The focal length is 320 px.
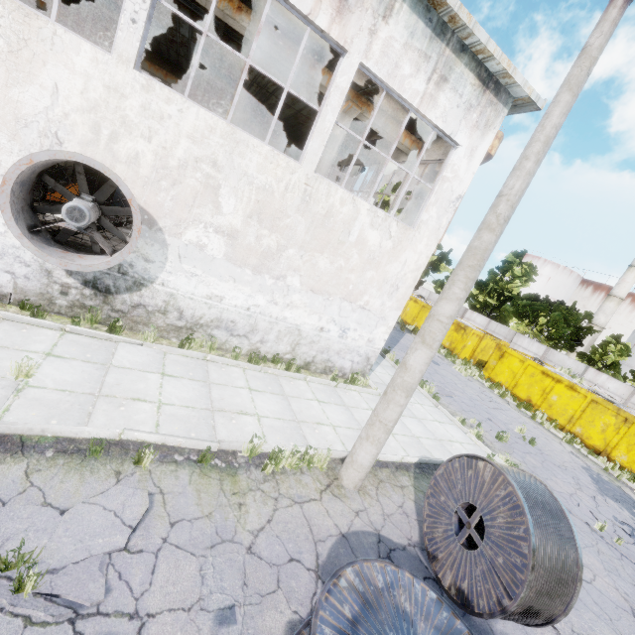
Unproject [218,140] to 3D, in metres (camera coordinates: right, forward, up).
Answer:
(-2.18, 7.01, 3.91)

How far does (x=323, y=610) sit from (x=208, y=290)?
6875 mm

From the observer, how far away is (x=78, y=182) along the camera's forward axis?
669cm

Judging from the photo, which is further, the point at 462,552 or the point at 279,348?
the point at 279,348

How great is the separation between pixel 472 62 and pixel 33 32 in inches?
378

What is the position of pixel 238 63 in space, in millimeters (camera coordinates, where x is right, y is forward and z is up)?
(-3987, 16047, 12863)

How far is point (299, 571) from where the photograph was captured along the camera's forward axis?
166 inches

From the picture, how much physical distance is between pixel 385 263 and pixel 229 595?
8460mm

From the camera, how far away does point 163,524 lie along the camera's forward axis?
4016mm

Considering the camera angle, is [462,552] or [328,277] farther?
[328,277]

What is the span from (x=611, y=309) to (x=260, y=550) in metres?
61.4

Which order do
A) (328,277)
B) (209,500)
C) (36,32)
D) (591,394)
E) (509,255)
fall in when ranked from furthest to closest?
1. (509,255)
2. (591,394)
3. (328,277)
4. (36,32)
5. (209,500)

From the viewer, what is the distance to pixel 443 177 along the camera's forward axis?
9.45 meters

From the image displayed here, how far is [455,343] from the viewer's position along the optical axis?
81.1 ft

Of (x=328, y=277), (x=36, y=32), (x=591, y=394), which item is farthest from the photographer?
(x=591, y=394)

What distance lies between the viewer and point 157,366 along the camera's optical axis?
22.9ft

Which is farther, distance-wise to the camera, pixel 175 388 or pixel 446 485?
pixel 175 388

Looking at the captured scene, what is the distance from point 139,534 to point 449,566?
14.7 feet

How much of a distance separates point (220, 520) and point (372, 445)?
9.15ft

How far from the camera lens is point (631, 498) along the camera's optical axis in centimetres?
1240

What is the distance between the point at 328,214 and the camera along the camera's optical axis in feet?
28.1

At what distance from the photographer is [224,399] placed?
695 cm

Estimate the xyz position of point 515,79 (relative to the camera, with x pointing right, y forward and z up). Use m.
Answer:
(5.31, 8.52, 6.38)
